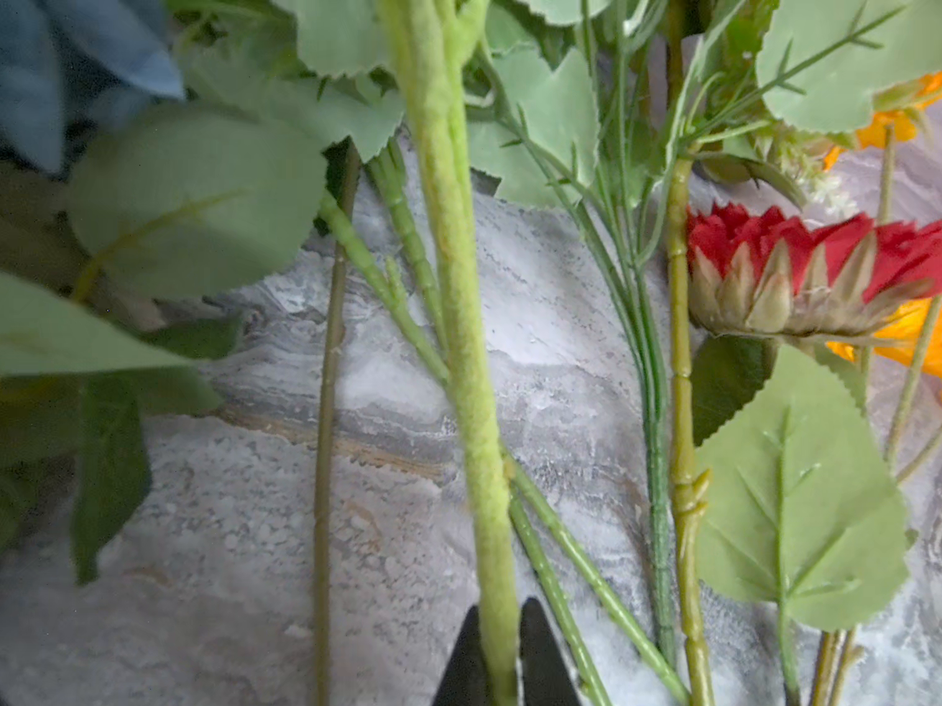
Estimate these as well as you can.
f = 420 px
For my lab report, what is the width of the leaf at x=804, y=521 in centimeters? No need to be exact. Spell it out.
eight centimetres
What's the camera depth reading for the green stem at x=592, y=685 in centimeters? No need to be exact. Spell it out.
thirteen centimetres
What's the distance from my viewpoint to the leaf at x=804, y=521 in centimeters? No need to be exact. Spell it out.
fourteen centimetres
